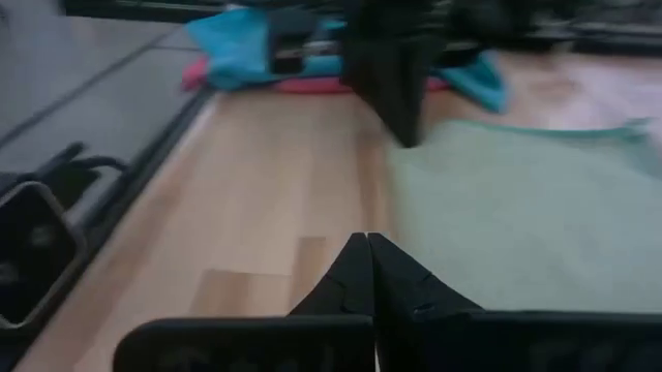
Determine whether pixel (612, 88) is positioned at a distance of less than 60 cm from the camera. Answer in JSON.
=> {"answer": true}
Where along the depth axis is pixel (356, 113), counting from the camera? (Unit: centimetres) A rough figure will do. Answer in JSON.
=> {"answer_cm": 30}
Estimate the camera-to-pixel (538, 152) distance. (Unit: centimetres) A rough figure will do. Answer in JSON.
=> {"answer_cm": 27}
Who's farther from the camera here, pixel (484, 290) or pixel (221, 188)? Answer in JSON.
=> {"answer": "pixel (221, 188)"}
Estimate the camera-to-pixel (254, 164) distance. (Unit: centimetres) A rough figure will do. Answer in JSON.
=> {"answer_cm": 23}
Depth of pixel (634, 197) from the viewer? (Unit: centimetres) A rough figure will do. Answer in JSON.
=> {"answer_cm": 23}
